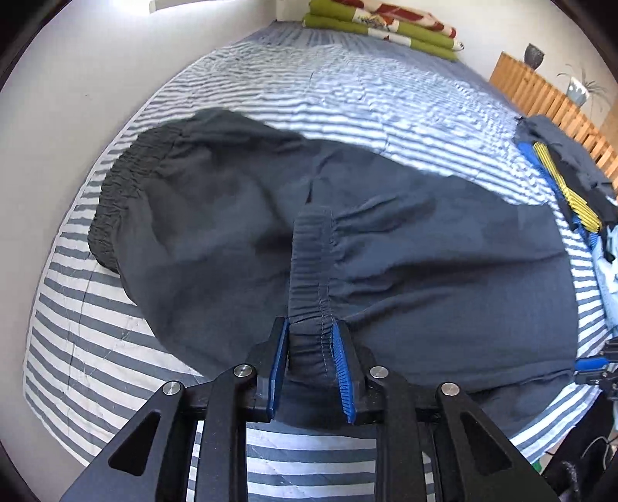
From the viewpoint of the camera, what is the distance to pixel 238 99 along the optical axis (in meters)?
0.28

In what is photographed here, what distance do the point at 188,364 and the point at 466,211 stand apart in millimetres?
234

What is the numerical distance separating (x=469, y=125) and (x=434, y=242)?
1.189ft

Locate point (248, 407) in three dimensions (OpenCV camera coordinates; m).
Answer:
(-0.019, 0.044, 0.062)

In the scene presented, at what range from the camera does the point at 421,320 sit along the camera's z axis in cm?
12.2

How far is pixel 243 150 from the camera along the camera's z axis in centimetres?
19.9

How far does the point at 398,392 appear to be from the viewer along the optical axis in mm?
62

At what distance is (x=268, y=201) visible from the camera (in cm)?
17.7

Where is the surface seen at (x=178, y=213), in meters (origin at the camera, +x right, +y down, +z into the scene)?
(-0.100, -0.037, 0.159)

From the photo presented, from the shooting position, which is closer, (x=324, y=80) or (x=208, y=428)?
(x=208, y=428)

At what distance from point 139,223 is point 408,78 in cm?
58.0

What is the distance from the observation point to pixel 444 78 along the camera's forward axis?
0.46m

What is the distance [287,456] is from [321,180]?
0.21 metres

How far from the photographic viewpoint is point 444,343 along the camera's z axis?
118mm

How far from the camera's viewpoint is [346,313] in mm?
120

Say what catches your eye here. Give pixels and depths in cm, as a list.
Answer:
- elastic waistband (116, 193): 15.4 cm
- striped bed (348, 85): 32.2 cm
- ribbed ankle cuffs (310, 270): 12.8 cm

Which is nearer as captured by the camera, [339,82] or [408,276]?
[408,276]

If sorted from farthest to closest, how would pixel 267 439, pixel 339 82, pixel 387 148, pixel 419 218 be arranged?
pixel 339 82 → pixel 387 148 → pixel 419 218 → pixel 267 439
